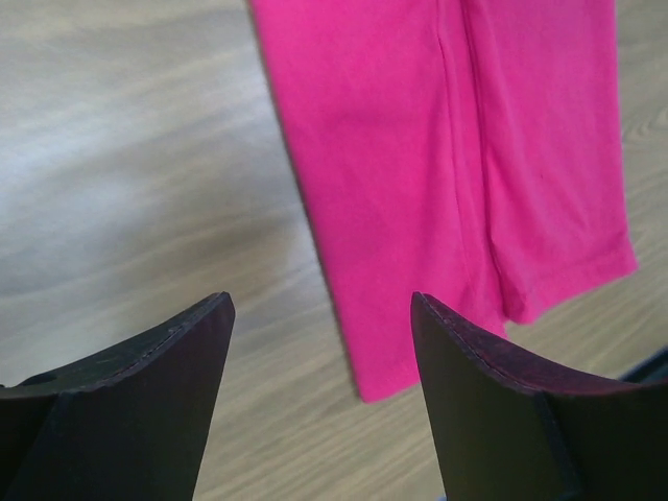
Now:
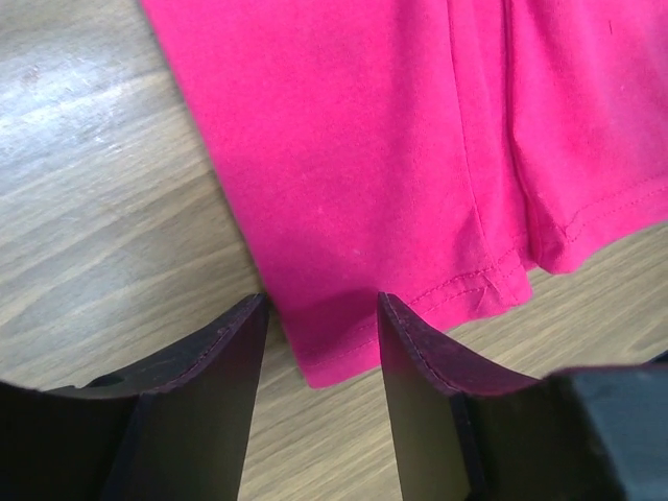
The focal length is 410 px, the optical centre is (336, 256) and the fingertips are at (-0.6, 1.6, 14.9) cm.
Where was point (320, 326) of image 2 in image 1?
[373, 358]
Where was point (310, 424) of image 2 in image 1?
[359, 434]
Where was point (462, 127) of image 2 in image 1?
[461, 235]
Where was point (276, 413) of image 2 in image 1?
[337, 424]
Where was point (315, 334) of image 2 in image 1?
[370, 364]
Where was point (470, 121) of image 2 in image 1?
[466, 229]
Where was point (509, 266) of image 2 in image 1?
[492, 320]
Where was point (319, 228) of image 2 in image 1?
[378, 292]
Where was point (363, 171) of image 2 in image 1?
[404, 259]
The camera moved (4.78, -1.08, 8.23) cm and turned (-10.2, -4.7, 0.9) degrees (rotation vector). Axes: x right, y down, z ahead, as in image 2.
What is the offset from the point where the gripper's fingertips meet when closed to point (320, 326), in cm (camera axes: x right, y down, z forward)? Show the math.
Same point in image 1: (373, 358)
Lens distortion: small
With the camera's turn undone = (373, 358) rotated by (10.2, 4.7, -0.9) degrees = (407, 283)
Parallax in x = 407 - 320 = 87 px
Pixels from centre = 407 - 336 = 71 px
Depth = (focal length × move right - pixels from centre × move ahead) / parallax = (410 × 4.78 - 71 × 8.23) / 87 = (1959.8 - 584.33) / 87 = 1375.47 / 87 = 15.8 cm
Right of the camera = (x - centre x) × depth / focal length = (320 - 336) × 15.8 / 410 = -0.6 cm
Down from the camera = (y - centre y) × depth / focal length = (326 - 256) × 15.8 / 410 = 2.7 cm
Offset = (right, down, depth) - fingertips = (-0.6, 2.7, 15.8) - (-0.6, 1.6, 14.9) = (0.0, 1.1, 0.9) cm
If I closed now, would that point be between the fingertips? maybe
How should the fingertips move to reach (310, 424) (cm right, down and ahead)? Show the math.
Same point in image 1: (359, 434)
Lens distortion: small
With the camera's turn undone = (359, 434) rotated by (10.2, 4.7, -0.9) degrees = (393, 353)
Parallax in x = 393 - 310 = 83 px
Pixels from centre = 393 - 336 = 57 px
Depth = (focal length × move right - pixels from centre × move ahead) / parallax = (410 × 4.78 - 57 × 8.23) / 83 = (1959.8 - 469.11) / 83 = 1490.69 / 83 = 18.0 cm
Right of the camera = (x - centre x) × depth / focal length = (310 - 336) × 18.0 / 410 = -1.1 cm
Down from the camera = (y - centre y) × depth / focal length = (424 - 256) × 18.0 / 410 = 7.4 cm
Offset = (right, down, depth) - fingertips = (-1.1, 7.4, 18.0) - (-0.6, 1.6, 14.9) = (-0.5, 5.8, 3.1) cm
If I closed now, would that point be between the fingertips? no
